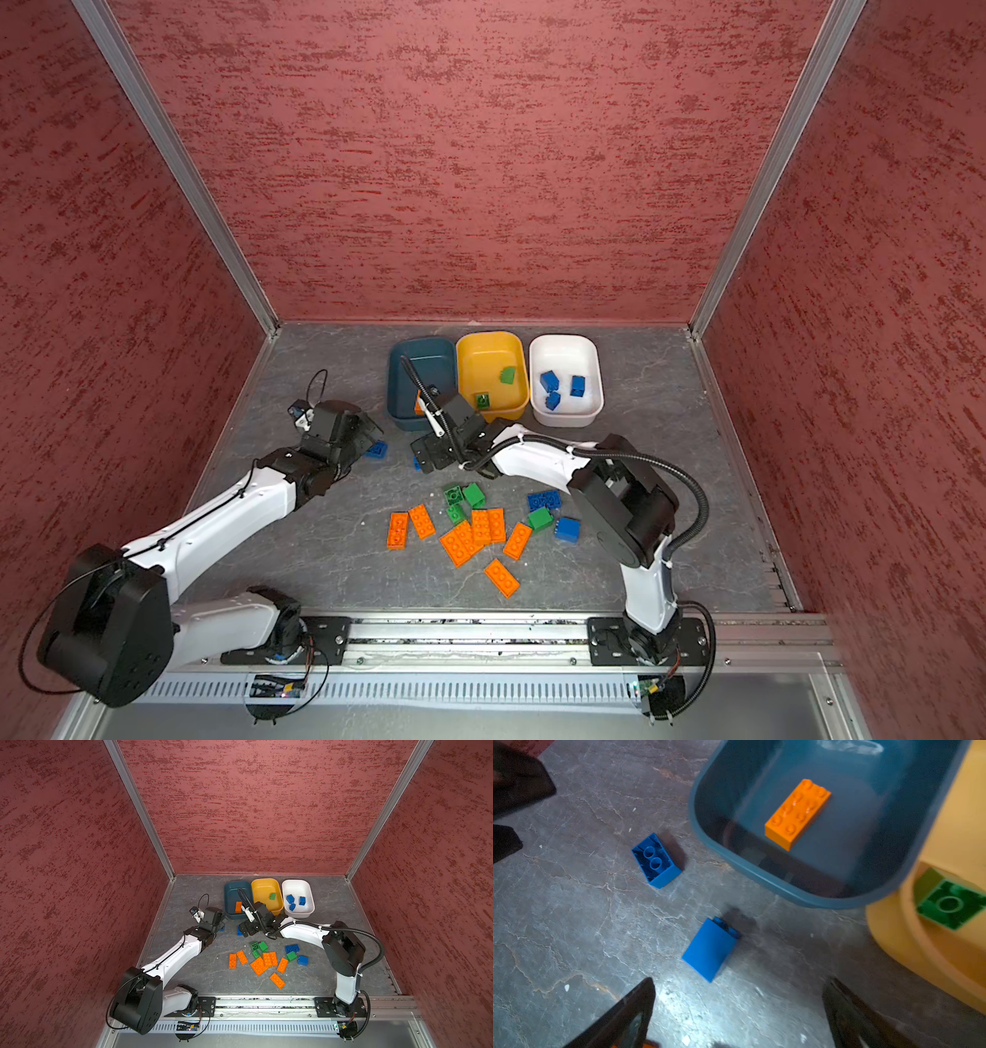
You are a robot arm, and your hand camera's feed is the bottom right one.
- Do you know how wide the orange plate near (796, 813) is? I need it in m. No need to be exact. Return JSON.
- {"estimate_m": 0.03}
